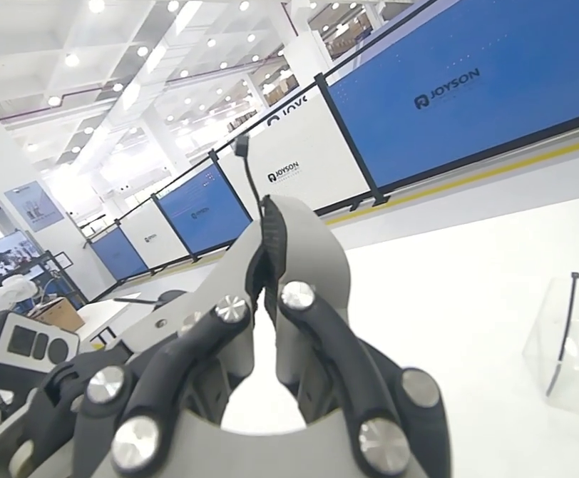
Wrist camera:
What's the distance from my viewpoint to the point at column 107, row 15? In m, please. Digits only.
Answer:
4.43
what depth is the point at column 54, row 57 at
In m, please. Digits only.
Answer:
4.60
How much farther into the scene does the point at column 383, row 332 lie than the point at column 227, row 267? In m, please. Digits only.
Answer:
0.29
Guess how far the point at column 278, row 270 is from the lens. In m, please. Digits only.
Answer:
0.11
